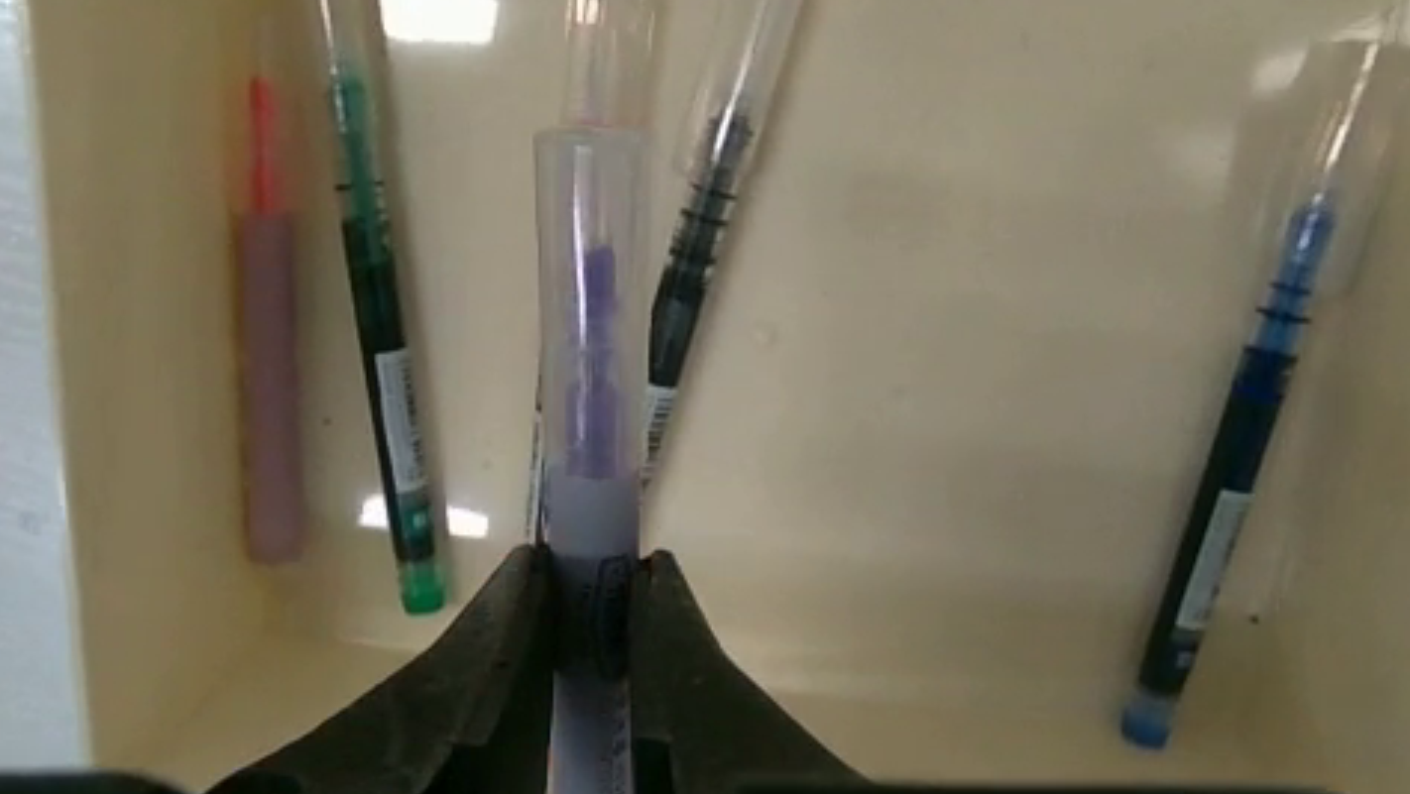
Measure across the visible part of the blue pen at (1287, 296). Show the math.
Actual size ≈ 14.2 cm
Endpoints: (1141, 746), (1371, 42)
Apparent size = √((1371 - 1141)² + (746 - 42)²) = 741 px
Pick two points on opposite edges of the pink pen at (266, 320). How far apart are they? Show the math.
Actual size ≈ 10.2 cm
Endpoints: (257, 72), (276, 563)
Apparent size = √((276 - 257)² + (563 - 72)²) = 491 px
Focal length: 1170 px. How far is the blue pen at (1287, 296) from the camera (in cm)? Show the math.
Depth = focal length × actual size / apparent size = 1170 × 14.2 / 741 = 22.4 cm
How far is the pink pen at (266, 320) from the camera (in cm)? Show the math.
Depth = focal length × actual size / apparent size = 1170 × 10.2 / 491 = 24.3 cm
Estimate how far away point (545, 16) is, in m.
0.223
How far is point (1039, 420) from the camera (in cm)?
23.4
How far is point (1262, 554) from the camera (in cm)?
23.5
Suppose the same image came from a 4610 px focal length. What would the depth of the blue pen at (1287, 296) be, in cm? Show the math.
Depth = focal length × actual size / apparent size = 4610 × 14.2 / 741 = 88.3 cm
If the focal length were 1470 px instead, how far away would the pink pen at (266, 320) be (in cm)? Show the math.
Depth = focal length × actual size / apparent size = 1470 × 10.2 / 491 = 30.5 cm
